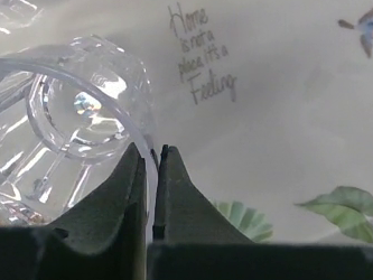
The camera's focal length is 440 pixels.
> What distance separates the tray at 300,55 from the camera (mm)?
I'd estimate 261mm.
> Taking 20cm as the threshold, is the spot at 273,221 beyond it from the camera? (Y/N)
Y
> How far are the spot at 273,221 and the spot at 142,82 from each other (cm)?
That's roughly 11.8cm.
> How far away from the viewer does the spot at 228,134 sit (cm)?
Looks like 26.3cm.
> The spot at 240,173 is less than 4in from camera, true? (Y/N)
N
